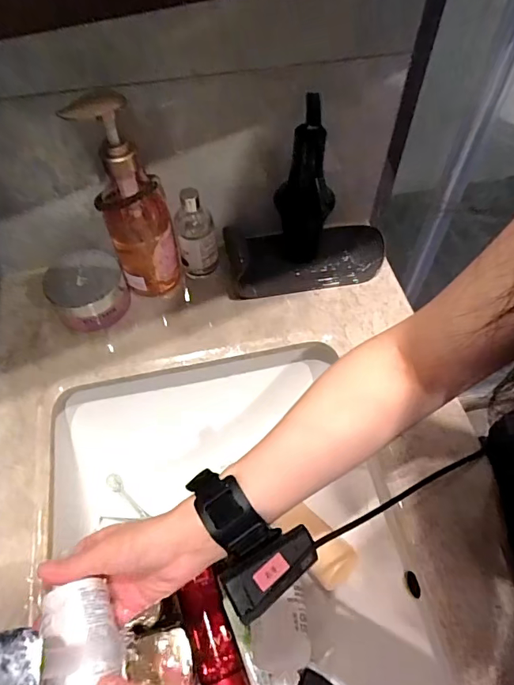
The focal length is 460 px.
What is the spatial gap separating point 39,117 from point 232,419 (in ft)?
1.298

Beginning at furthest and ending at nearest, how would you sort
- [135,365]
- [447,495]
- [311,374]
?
[311,374] → [135,365] → [447,495]

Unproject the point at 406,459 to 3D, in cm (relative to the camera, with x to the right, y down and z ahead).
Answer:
(14.4, 11.4, 44.6)

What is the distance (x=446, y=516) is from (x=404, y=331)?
203 mm

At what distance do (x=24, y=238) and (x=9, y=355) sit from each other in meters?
0.139

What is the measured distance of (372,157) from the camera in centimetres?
54.2

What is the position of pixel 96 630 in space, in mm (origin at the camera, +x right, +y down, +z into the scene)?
(-112, 200, 321)

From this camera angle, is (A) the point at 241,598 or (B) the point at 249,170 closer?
(A) the point at 241,598

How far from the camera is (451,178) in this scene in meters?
0.666

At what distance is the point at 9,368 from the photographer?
50.8cm

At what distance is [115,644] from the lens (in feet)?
1.064

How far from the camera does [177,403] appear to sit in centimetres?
58.5

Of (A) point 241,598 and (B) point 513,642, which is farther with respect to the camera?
(B) point 513,642

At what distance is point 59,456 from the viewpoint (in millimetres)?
551

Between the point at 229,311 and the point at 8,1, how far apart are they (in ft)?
1.204

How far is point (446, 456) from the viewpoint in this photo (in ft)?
1.472

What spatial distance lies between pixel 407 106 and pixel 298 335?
11.95 inches

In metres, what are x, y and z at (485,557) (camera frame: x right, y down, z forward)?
(0.199, 0.187, 0.401)

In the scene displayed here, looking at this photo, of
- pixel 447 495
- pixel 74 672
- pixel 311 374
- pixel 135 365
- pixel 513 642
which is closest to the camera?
pixel 74 672

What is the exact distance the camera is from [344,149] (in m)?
0.530

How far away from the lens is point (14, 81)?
0.409 m

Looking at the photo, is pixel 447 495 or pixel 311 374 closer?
pixel 447 495

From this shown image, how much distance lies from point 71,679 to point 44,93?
0.470 metres
